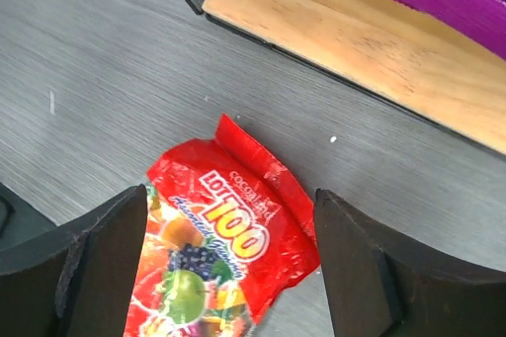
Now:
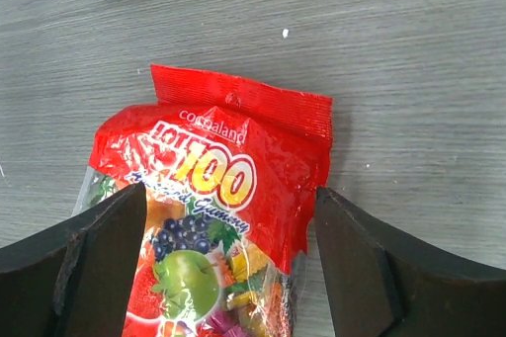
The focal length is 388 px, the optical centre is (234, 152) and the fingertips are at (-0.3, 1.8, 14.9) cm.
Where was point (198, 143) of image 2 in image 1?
[234, 200]
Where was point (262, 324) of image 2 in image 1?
out of view
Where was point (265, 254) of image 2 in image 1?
[245, 299]
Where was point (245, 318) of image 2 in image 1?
[212, 336]
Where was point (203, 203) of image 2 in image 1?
[217, 243]
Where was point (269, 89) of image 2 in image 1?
[303, 194]
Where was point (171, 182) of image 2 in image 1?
[202, 217]
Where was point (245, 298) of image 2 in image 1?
[216, 320]
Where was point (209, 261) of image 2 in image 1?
[205, 287]
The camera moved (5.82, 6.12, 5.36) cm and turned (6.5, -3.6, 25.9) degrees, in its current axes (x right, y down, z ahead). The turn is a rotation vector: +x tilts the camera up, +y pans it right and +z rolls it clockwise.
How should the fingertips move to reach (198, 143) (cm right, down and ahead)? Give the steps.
In image 1: (234, 200)
Lens distortion: small
Corrected for the turn = (234, 200) rotated by (-6.5, 3.6, -25.9) degrees = (289, 234)
Shift in x = 289 - 198 = 91 px
Pixels from centre = 289 - 234 = 55 px
Depth = (focal length · move right - pixels from centre · move ahead) / shift = (388 · 5.82 - 55 · 5.36) / 91 = (2258.16 - 294.8) / 91 = 1963.36 / 91 = 21.6 cm
Right of the camera = (x - centre x) · depth / focal length = (198 - 234) · 21.6 / 388 = -2.0 cm
Down from the camera = (y - centre y) · depth / focal length = (143 - 152) · 21.6 / 388 = -0.5 cm
From the fingertips = (right, down, depth) - fingertips = (-2.0, -0.5, 21.6) - (-0.3, 1.8, 14.9) = (-1.7, -2.3, 6.7) cm
Between the fingers? no
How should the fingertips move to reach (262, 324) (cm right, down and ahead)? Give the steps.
In image 1: out of view, so can't triangulate
Depth by eye ≈ 19.2 cm
Right of the camera = (x - centre x) · depth / focal length = (262 - 234) · 19.2 / 388 = 1.4 cm
Down from the camera = (y - centre y) · depth / focal length = (324 - 152) · 19.2 / 388 = 8.5 cm
From the fingertips = (right, down, depth) - fingertips = (1.4, 8.5, 19.2) - (-0.3, 1.8, 14.9) = (1.7, 6.7, 4.3) cm
Between the fingers? no
